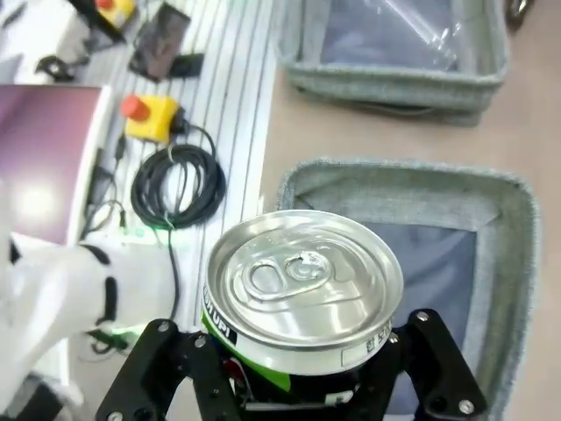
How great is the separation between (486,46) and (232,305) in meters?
0.320

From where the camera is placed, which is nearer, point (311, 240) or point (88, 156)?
point (311, 240)

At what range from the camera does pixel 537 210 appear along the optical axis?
19.7cm

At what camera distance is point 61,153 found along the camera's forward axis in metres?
0.508

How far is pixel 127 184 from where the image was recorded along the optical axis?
1.752 feet

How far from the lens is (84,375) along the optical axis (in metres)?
0.511

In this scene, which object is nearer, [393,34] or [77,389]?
[393,34]

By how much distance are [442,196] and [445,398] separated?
0.252 m

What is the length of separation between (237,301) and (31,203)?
0.627 metres

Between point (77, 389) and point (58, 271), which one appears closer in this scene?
point (58, 271)

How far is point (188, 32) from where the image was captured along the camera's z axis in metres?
0.560

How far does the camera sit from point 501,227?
0.871 feet

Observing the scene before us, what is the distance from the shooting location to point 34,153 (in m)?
0.503

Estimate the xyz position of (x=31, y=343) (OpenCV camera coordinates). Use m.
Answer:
(-0.249, 0.126, 0.228)

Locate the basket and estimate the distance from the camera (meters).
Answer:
(405, 172), 0.251 meters

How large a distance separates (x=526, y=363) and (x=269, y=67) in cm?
58.1

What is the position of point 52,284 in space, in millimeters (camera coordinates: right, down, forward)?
(-236, 70, 263)

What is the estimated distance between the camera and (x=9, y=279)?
212mm

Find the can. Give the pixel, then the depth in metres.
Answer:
(302, 288), 0.100 metres
